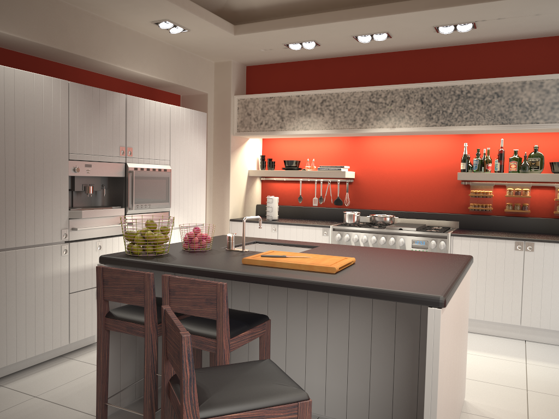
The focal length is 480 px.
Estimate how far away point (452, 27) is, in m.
4.521
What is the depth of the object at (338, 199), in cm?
632.7
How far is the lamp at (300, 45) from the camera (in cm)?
527.2
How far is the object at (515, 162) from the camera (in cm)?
525.5
